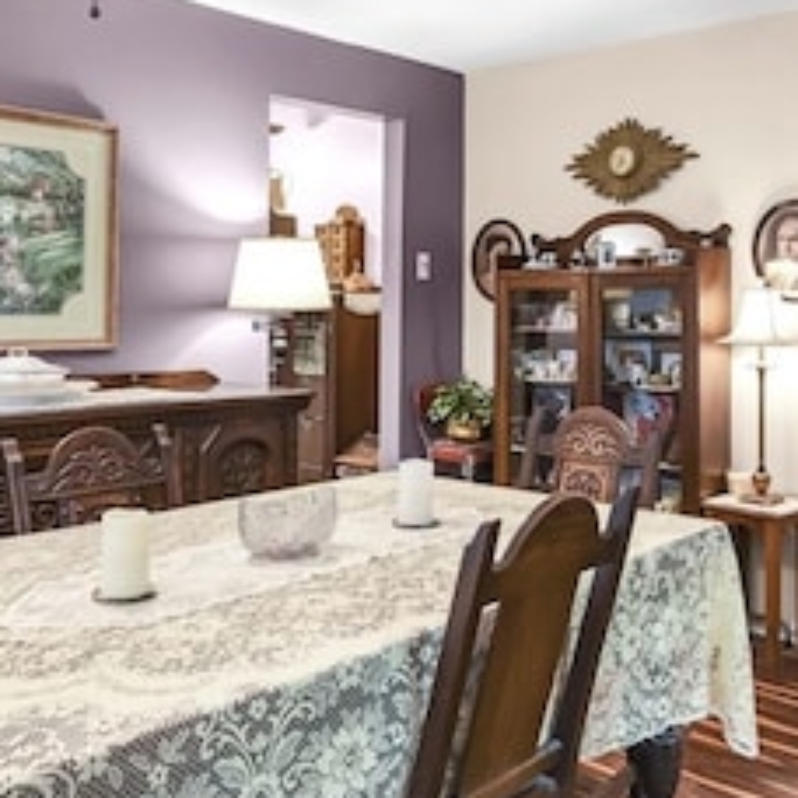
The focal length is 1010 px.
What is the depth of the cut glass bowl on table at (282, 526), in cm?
182.6
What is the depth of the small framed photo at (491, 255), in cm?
477.0
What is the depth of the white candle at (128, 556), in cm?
156.9
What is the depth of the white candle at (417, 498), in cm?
213.1
